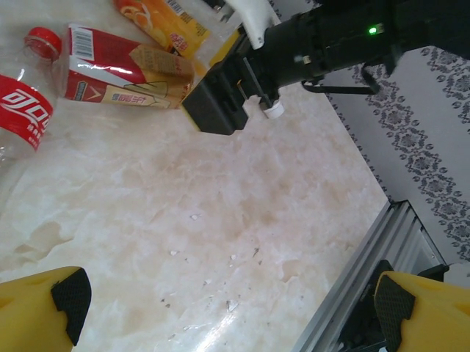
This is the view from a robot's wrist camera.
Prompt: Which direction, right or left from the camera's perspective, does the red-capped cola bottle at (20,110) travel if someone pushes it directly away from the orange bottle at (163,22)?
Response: left

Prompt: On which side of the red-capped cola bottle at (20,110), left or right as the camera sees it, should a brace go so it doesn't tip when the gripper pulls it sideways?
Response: right

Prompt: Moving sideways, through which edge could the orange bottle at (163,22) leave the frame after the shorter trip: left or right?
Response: left

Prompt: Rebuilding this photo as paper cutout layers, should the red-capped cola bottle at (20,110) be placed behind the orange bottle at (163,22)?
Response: no

